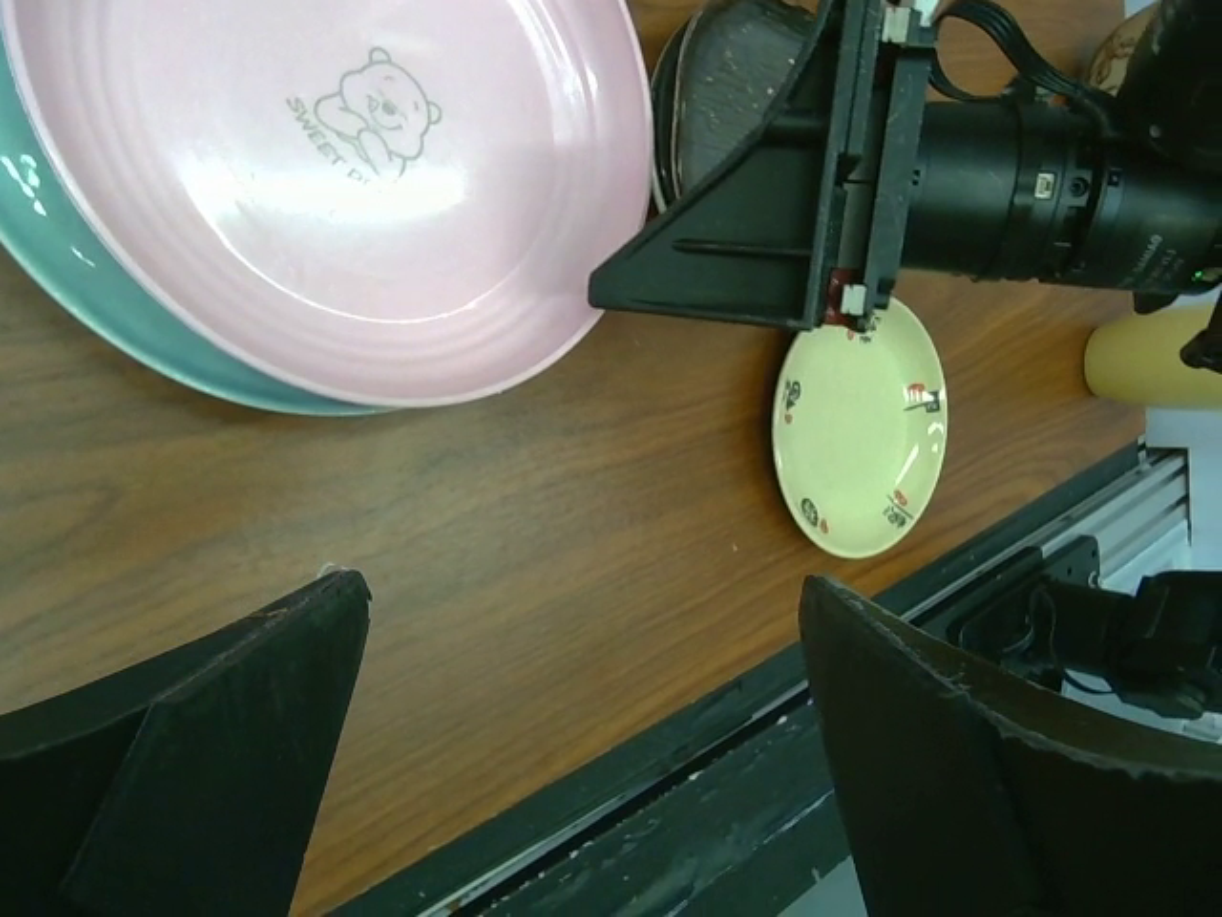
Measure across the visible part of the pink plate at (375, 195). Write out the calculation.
Real size ≈ 18.3 cm
Edges: (77, 203), (644, 203)
Size in the image = 644 − 77 = 567 px
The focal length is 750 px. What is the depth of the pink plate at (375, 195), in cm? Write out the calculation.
Distance from the camera = focal length × real size ÷ size in the image = 750 × 18.3 ÷ 567 = 24.2 cm
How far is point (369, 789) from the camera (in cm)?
29.7
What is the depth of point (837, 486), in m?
0.435
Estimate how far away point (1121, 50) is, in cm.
51.5
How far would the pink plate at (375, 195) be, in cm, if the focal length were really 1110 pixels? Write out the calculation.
Distance from the camera = focal length × real size ÷ size in the image = 1110 × 18.3 ÷ 567 = 35.8 cm
